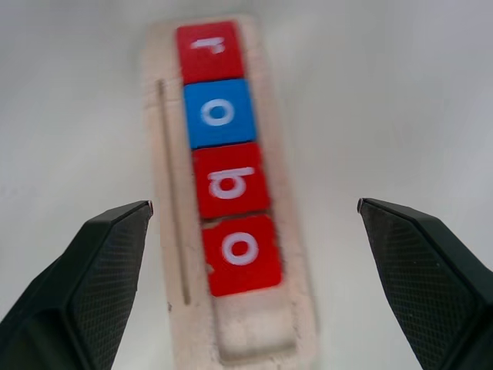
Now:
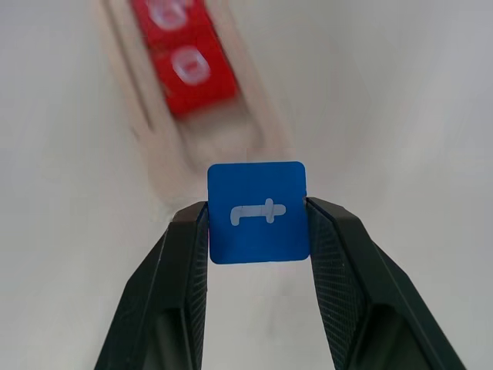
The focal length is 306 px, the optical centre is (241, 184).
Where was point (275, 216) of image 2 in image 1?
out of view
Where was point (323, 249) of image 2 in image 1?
on the gripper
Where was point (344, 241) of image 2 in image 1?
on the gripper
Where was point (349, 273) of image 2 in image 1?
on the gripper
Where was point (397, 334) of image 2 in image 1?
on the gripper
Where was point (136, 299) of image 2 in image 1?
on the gripper
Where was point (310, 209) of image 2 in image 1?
on the gripper
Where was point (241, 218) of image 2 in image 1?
out of view
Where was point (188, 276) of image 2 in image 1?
on the gripper
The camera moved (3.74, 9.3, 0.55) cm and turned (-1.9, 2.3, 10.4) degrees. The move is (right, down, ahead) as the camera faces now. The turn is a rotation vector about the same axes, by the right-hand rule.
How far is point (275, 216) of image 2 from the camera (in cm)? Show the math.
In image 1: out of view, so can't triangulate
Estimated depth ~ 9.7 cm
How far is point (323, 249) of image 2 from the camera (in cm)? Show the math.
In image 1: it moves with the camera, so can't triangulate
Estimated depth ~ 8.0 cm
